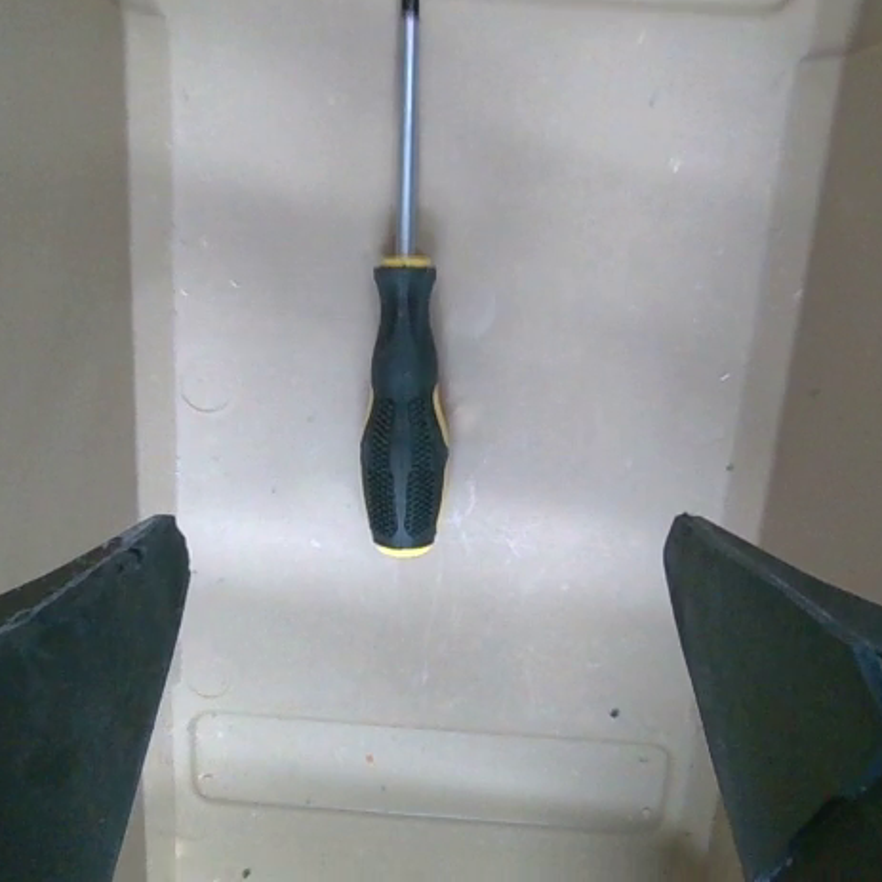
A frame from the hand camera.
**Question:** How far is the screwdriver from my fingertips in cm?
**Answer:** 8.2 centimetres

